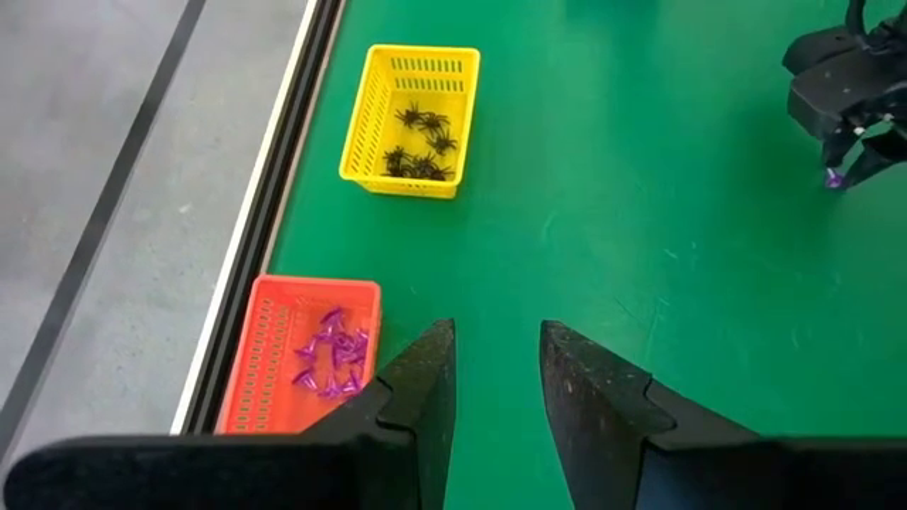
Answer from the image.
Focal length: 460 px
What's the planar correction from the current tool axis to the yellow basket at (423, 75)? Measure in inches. Move the gripper 1.9 in left and 2.9 in up.
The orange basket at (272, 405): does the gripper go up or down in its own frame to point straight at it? To aim directly at the orange basket at (272, 405), the end effector must shift, in its own frame, down.
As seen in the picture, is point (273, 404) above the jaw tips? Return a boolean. False.
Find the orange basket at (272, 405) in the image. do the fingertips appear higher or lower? The fingertips are higher in the image.
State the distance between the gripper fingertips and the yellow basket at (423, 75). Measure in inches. 17.0 in, roughly.
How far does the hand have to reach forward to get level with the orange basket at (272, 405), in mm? The orange basket at (272, 405): 242 mm.
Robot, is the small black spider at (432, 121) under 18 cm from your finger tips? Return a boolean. false
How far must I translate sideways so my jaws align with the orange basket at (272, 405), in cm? 17.6 cm left, more or less.
